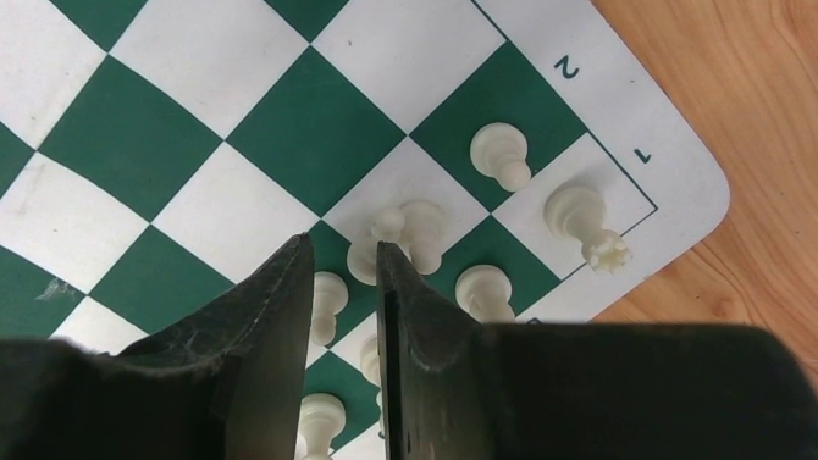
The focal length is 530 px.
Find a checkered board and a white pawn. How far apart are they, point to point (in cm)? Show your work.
Checkered board: pixel (172, 77), depth: about 14.0 cm
White pawn: pixel (499, 142), depth: about 14.4 cm
Offset in the image plane: about 9.0 cm
Depth offset = 14.4 - 14.0 = 0.4 cm
Total distance = sqrt(offset in the image plane^2 + depth offset^2) = sqrt(9.0^2 + 0.4^2) = 9.0 cm
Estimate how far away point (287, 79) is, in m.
0.14
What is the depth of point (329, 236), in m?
0.16
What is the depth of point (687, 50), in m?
0.14
